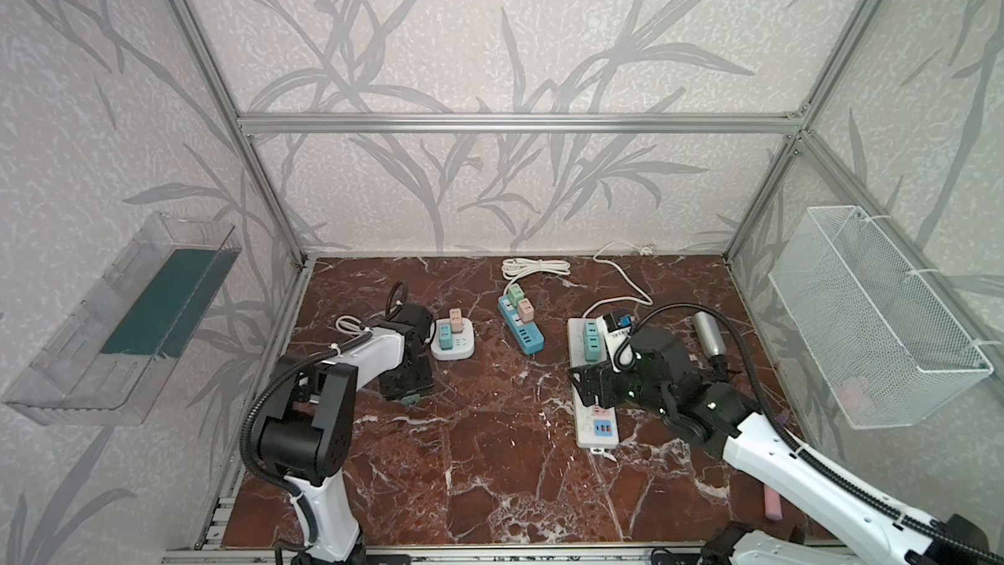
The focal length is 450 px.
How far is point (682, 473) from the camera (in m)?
0.878
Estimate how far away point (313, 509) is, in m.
0.563
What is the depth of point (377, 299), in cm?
116.2
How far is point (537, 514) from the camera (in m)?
0.829
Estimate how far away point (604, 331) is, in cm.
71.7
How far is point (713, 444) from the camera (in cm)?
55.0
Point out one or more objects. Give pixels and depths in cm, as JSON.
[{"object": "pink plug adapter", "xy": [526, 309], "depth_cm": 103.8}, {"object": "blue power strip", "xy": [526, 336], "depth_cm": 104.8}, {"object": "green plug adapter", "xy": [516, 294], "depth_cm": 107.0}]
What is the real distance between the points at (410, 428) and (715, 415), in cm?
59.9
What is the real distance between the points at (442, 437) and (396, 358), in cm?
29.2
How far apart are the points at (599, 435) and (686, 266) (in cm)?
58.4
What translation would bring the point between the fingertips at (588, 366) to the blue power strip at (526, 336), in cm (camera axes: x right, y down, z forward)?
-9.3, -3.2, 24.3
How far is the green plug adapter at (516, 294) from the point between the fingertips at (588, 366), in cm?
31.7
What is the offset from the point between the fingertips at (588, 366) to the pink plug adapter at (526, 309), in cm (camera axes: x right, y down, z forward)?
-9.5, -9.4, 23.3
